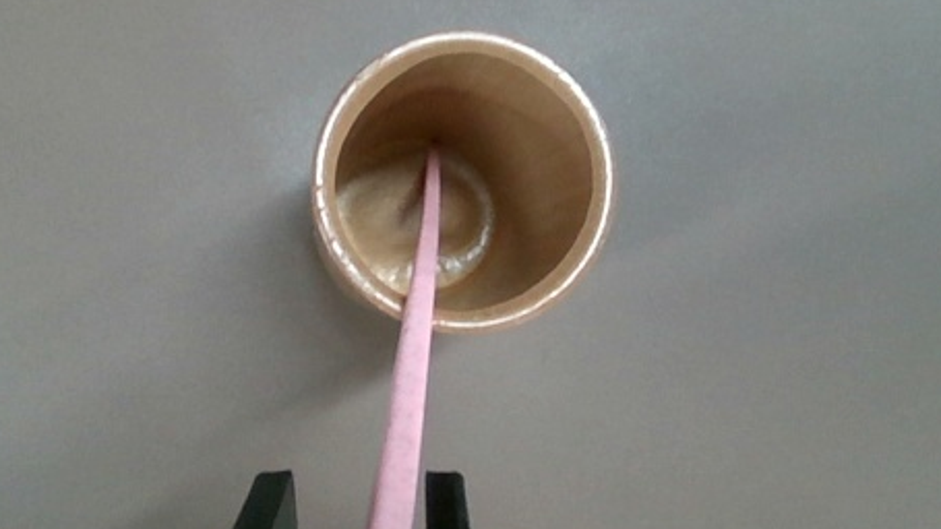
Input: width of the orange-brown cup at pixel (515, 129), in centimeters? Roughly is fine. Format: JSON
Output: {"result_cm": 8}
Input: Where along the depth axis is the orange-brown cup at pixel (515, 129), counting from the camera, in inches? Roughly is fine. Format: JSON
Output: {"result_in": 10}
